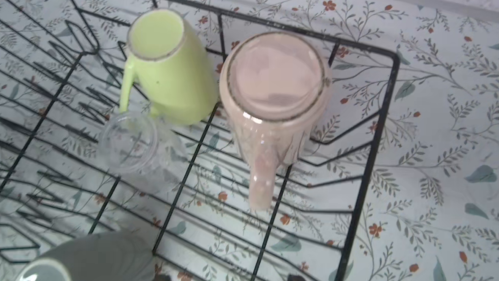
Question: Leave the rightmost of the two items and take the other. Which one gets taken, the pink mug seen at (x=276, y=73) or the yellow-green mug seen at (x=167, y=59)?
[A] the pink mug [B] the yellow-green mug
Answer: B

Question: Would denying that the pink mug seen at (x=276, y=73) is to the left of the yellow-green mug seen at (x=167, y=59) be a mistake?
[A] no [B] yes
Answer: A

